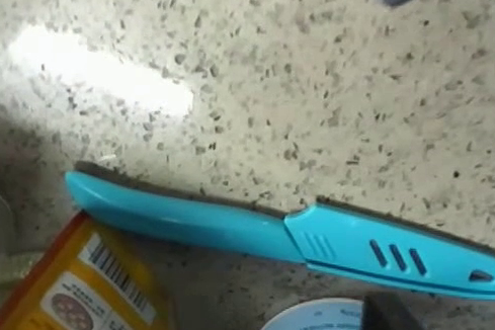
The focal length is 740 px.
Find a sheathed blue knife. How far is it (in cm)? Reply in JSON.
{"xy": [334, 237], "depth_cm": 29.9}
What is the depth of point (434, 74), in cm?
26.9
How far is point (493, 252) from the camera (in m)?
0.29
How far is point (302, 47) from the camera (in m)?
0.27
